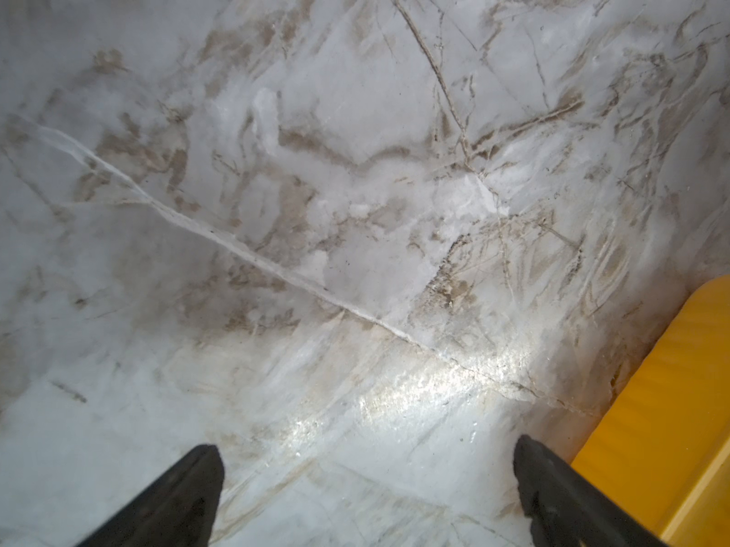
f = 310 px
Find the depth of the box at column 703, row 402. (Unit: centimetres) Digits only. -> 16.2
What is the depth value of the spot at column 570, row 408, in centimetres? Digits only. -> 20.2
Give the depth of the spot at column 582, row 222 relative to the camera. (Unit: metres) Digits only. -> 0.194
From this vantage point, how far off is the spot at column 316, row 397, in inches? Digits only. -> 6.7
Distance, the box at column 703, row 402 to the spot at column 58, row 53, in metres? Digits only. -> 0.356
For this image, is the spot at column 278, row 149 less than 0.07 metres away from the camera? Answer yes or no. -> No.
